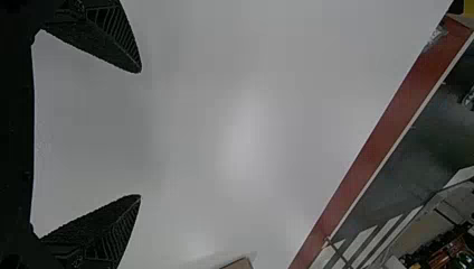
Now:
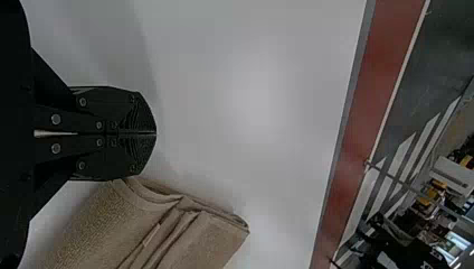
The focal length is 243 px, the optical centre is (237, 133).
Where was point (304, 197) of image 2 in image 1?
[279, 255]
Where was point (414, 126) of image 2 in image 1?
[377, 219]
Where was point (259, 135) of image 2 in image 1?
[273, 198]
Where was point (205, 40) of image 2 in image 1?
[272, 134]
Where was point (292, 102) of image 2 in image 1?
[302, 182]
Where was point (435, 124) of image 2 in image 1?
[395, 224]
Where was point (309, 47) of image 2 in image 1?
[326, 151]
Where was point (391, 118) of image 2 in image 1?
[360, 205]
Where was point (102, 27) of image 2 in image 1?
[227, 116]
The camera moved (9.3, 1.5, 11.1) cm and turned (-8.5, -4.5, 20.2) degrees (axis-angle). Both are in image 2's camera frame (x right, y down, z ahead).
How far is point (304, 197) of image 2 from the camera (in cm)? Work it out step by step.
Same point in image 1: (279, 255)
Lens distortion: small
Without the rotation = (279, 255) rotated by (8.5, 4.5, -20.2) degrees = (328, 192)
Shift in x = 328 - 304 = 24 px
Pixels from centre = 328 - 237 = 91 px
Depth = (focal length * move right - pixels from centre * move ahead) / shift = (243 * 9.3 - 91 * 11.1) / 24 = (2259.9 - 1010.1) / 24 = 1249.8 / 24 = 52.1 cm
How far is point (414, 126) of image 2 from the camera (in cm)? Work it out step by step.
Same point in image 1: (377, 219)
Lens distortion: small
Without the rotation = (377, 219) rotated by (8.5, 4.5, -20.2) degrees = (415, 127)
Shift in x = 415 - 414 = 1 px, too small to triangulate
Estimated depth: about 387.0 cm
